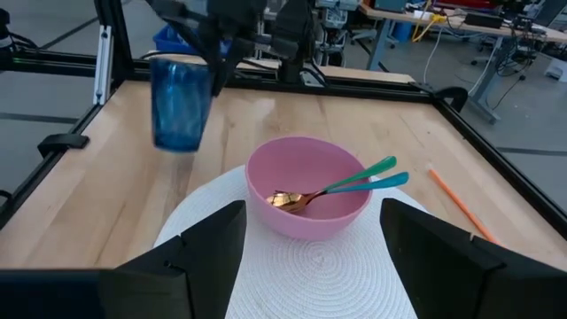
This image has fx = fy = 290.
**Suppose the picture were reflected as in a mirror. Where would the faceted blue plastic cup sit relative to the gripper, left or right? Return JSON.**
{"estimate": "right"}

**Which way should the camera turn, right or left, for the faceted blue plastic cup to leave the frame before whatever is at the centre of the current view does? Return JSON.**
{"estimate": "right"}

